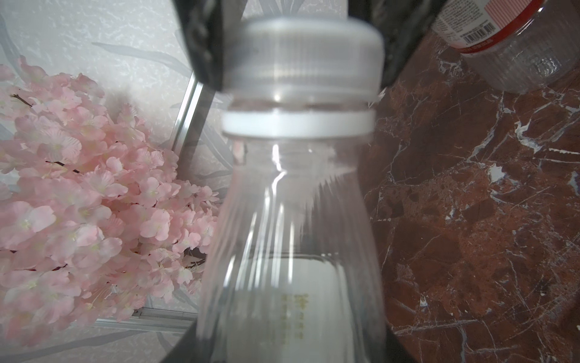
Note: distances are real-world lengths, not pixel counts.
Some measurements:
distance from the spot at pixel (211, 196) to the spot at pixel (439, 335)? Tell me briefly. It comes to 39.5 centimeters.
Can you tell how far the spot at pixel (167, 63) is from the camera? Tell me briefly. Looks like 46.1 centimeters.
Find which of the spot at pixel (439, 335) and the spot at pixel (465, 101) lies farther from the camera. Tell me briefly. It would be the spot at pixel (465, 101).
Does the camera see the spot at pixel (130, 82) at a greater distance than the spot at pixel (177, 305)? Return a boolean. False
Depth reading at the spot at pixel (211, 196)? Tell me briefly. Its depth is about 40.3 centimeters.
